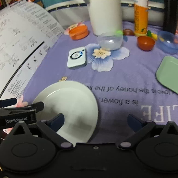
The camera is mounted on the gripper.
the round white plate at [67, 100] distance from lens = 0.243 metres
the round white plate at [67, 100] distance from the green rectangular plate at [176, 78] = 0.306 metres
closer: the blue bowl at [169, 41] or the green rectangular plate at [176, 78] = The green rectangular plate
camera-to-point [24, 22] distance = 0.391 metres
